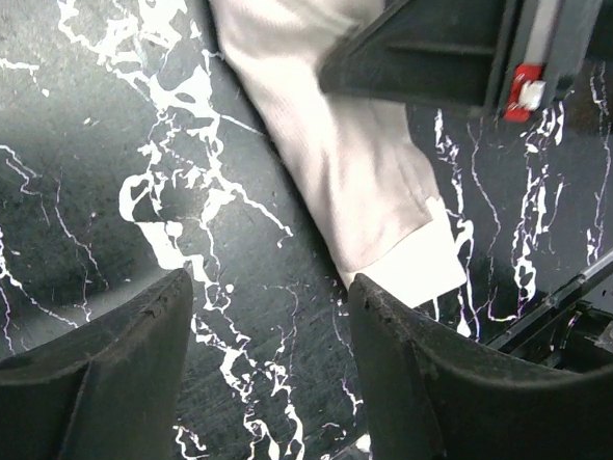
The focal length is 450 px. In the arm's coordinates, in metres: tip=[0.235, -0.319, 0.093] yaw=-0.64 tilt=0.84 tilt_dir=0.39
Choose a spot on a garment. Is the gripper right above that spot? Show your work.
Garment: pixel (285, 16)
Spot straight below the gripper: (190, 239)
Error right in the image ≈ 0.041 m
Error up in the image ≈ 0.102 m
Image right, in the arm's axes = (cos(yaw), sin(yaw)) = (cos(-0.64), sin(-0.64)) = (0.802, -0.597)
Image up, in the arm's axes = (-sin(yaw), cos(yaw)) = (0.597, 0.802)
Move = error right * image right + error up * image up = 0.041 * (0.802, -0.597) + 0.102 * (0.597, 0.802) = (0.094, 0.057) m
Target = tip + move = (0.235, -0.319) + (0.094, 0.057) = (0.329, -0.262) m
Length of the move = sqrt(0.094^2 + 0.057^2) = 0.110 m
Lined up (within 0.02 m)? 0.110 >= 0.02, so no
